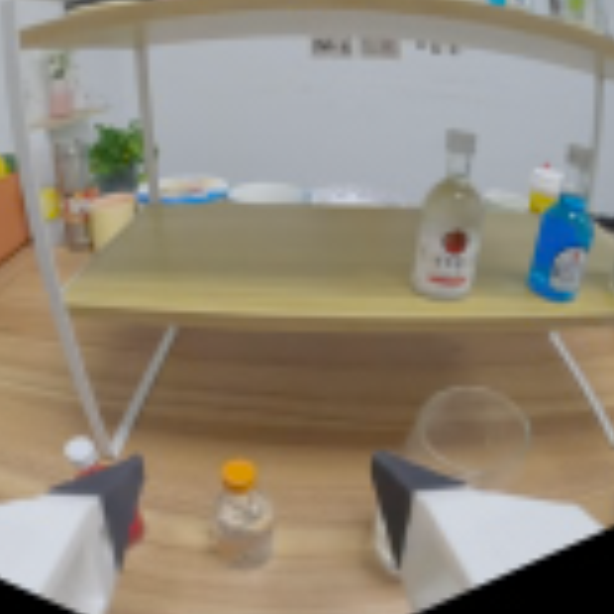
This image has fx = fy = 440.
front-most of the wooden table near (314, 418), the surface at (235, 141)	wooden table near (314, 418)
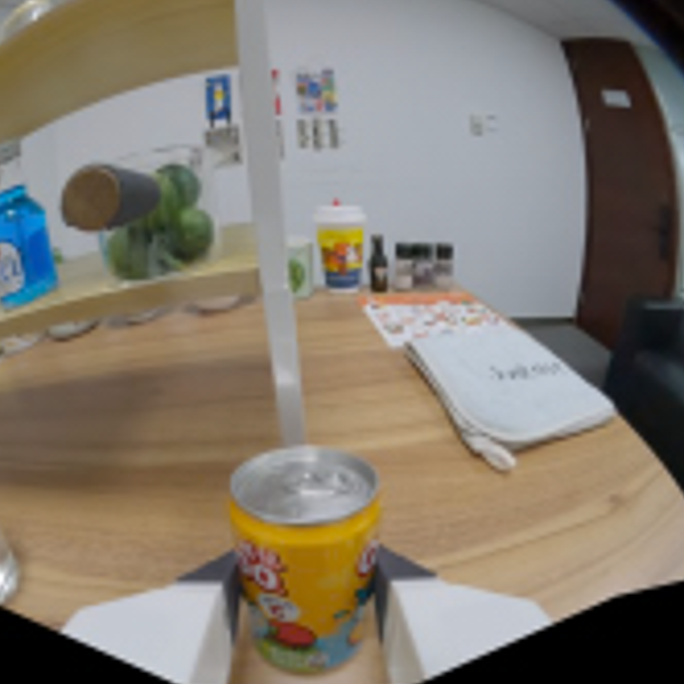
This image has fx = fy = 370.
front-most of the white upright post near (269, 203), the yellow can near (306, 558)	yellow can
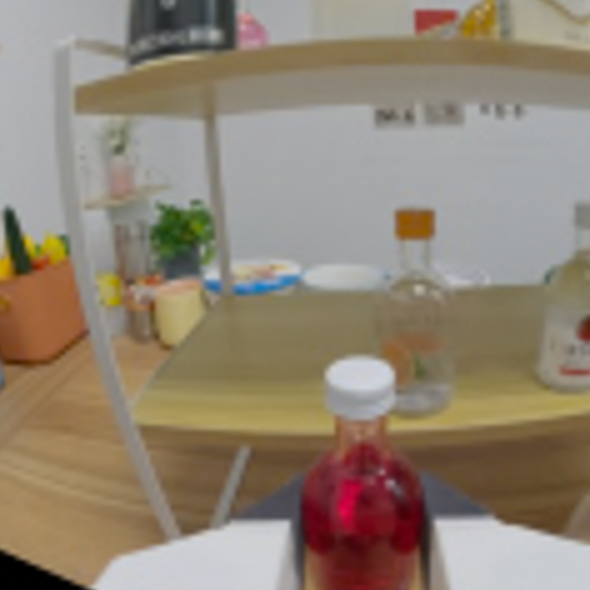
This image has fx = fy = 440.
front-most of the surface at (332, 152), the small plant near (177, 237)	small plant near (177, 237)
